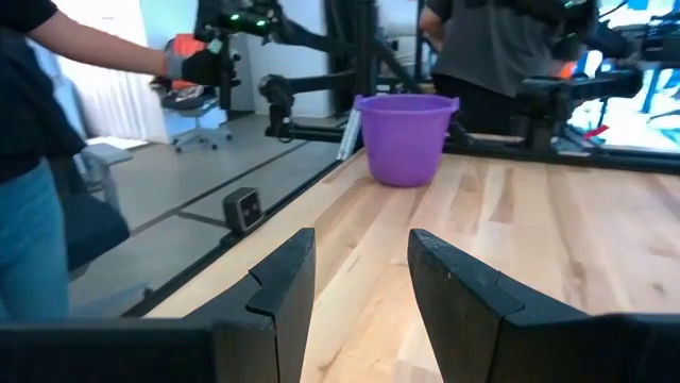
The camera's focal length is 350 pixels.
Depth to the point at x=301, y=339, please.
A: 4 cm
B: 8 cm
B

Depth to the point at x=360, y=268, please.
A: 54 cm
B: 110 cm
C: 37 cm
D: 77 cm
C

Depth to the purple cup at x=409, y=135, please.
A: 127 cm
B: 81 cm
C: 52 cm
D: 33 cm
C

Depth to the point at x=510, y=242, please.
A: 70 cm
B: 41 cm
B

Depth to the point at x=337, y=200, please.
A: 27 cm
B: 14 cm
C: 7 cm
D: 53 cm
D

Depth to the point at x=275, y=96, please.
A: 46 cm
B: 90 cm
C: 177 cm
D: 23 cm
B

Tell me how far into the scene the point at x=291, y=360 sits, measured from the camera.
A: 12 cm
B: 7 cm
B

